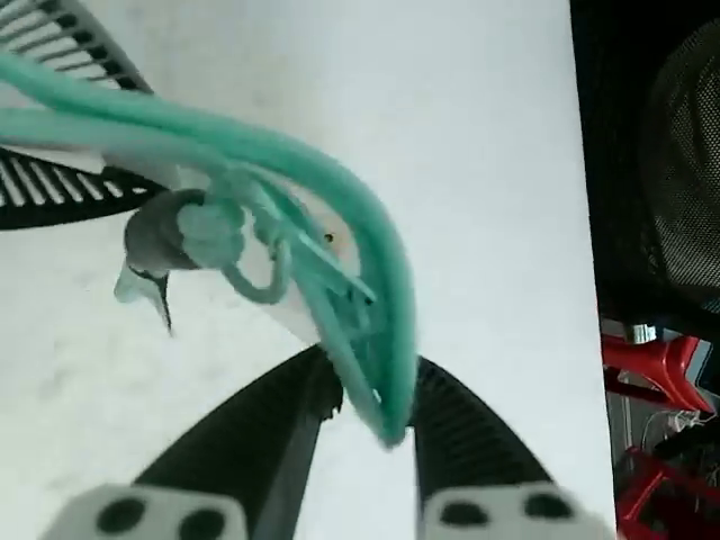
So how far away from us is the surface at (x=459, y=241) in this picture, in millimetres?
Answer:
373 mm
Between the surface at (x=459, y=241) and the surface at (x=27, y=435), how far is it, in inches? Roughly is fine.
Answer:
11 in
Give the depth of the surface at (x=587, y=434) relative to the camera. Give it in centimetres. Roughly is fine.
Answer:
49 cm
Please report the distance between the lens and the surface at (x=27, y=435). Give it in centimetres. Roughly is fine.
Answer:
25 cm
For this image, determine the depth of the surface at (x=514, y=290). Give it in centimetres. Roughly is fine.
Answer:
41 cm
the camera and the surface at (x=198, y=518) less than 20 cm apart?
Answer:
yes
